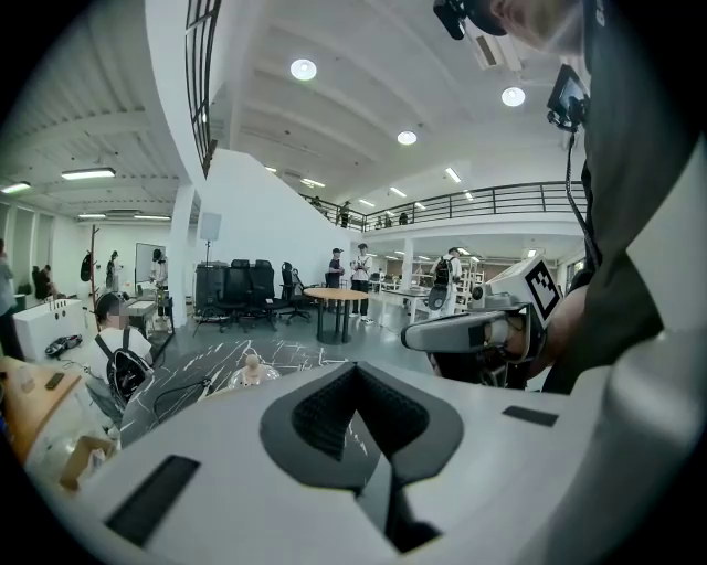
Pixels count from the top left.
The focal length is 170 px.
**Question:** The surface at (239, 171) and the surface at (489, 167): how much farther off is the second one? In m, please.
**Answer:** 1.08 m

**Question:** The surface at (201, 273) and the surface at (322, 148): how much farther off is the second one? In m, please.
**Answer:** 3.21 m

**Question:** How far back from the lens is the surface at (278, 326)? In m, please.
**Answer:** 2.80 m

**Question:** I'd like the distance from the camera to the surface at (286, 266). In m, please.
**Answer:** 2.99 m

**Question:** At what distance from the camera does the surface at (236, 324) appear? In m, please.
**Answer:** 2.50 m

